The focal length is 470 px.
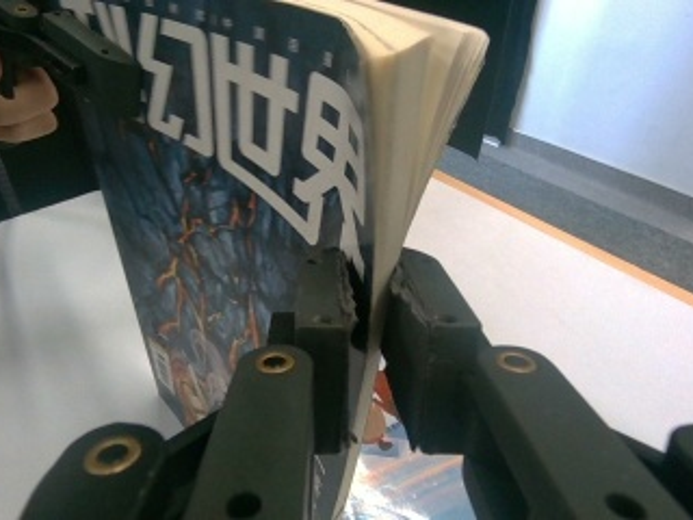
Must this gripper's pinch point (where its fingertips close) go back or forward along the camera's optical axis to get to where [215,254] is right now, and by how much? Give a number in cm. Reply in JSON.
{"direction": "forward", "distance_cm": 6.5}

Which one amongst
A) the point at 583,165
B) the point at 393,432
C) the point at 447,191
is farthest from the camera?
the point at 583,165

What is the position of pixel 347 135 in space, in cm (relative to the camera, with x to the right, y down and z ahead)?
(0.0, -2.4, 9.1)

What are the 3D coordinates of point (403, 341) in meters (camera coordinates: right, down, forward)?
(0.010, 0.014, 0.084)

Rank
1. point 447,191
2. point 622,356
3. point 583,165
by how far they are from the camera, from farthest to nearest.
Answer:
point 583,165
point 447,191
point 622,356

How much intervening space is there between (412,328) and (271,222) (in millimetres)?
69

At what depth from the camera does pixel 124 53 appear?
0.533ft

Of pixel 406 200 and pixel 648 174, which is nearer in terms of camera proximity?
pixel 406 200

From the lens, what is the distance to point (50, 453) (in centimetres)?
28.7

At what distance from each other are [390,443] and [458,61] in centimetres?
24.0

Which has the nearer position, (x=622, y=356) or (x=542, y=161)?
(x=622, y=356)

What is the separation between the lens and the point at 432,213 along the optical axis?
1.628 ft

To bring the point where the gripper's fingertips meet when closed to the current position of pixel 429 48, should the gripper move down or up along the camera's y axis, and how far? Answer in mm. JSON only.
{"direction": "up", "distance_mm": 44}

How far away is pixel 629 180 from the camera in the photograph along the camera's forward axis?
1666mm

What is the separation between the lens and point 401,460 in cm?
26.8

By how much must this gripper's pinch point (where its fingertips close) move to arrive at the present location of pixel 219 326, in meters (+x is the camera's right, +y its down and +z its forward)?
(-0.058, 0.020, 0.086)

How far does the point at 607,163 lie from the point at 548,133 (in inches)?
9.57

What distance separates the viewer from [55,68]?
0.165 m

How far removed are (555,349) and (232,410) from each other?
342mm

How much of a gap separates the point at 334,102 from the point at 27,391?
0.348 meters

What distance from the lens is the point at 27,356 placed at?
0.348 metres

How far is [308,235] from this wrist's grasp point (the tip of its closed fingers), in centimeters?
2.1

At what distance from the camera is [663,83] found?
148.6cm

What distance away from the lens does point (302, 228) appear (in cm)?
12.2

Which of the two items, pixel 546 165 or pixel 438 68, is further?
pixel 546 165

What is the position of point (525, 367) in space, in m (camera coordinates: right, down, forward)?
(0.026, 0.016, 0.070)

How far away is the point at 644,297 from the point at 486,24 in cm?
114.3
